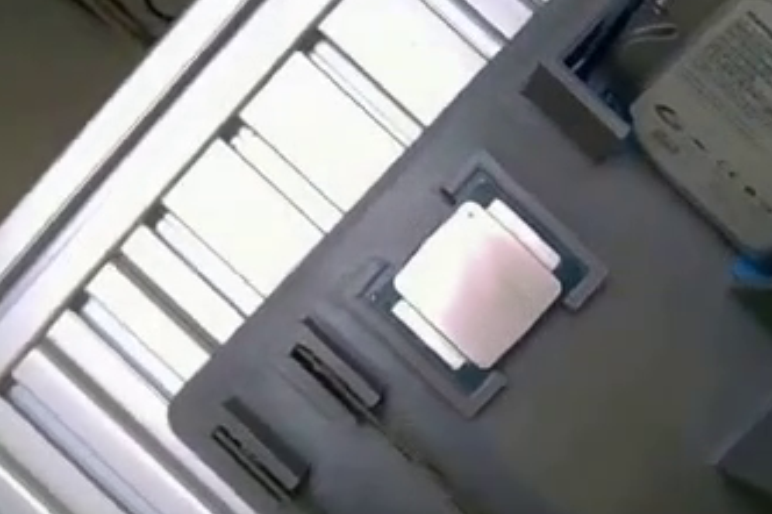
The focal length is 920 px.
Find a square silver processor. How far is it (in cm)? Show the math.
Pixel: (477, 280)
Endpoints: (435, 329), (531, 228)
Apparent size = sqrt((531 - 435)^2 + (329 - 228)^2) = 139 px
Real size: about 4.4 cm
Depth = focal length * real size / apparent size = 920 * 4.4 / 139 = 29.1 cm
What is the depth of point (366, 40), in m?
0.308
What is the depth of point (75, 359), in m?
0.321
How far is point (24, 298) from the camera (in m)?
0.321
